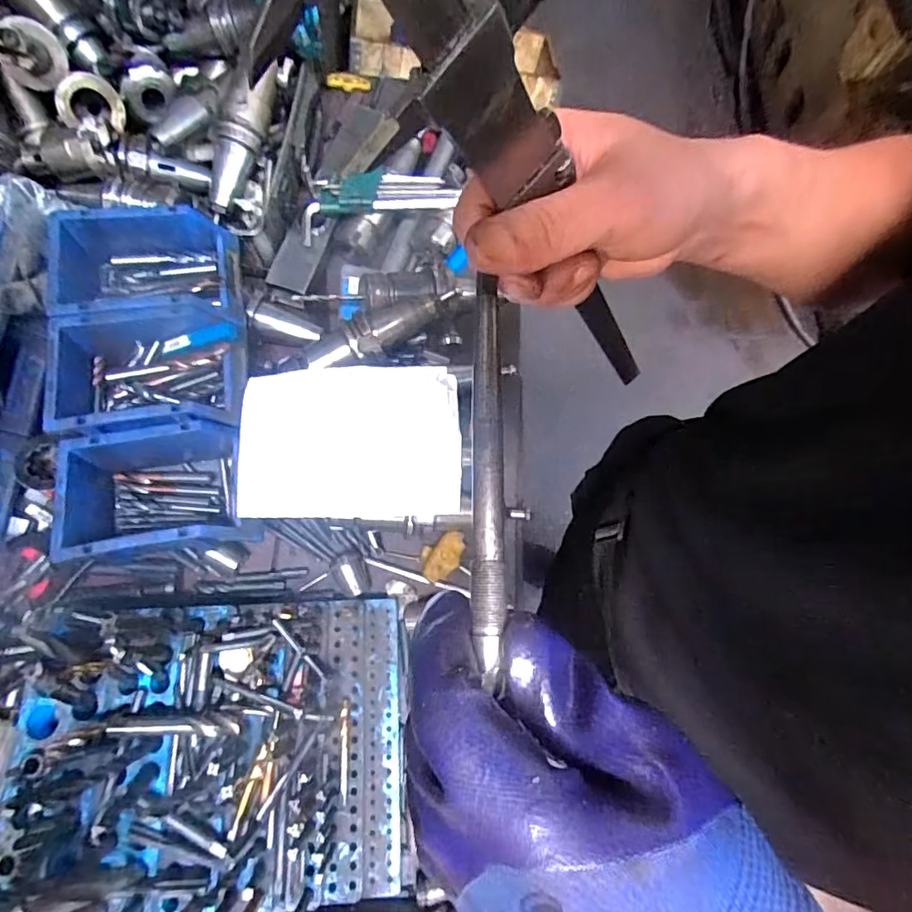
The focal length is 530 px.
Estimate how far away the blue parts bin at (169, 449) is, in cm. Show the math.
Opposite edges: (51, 556), (261, 529)
Real size ≈ 19.1 cm
Size in pixels = √((261 - 51)² + (556 - 529)²) = 212 px
Distance = focal length × real size / size in pixels = 530 × 19.1 / 212 = 47.8 cm
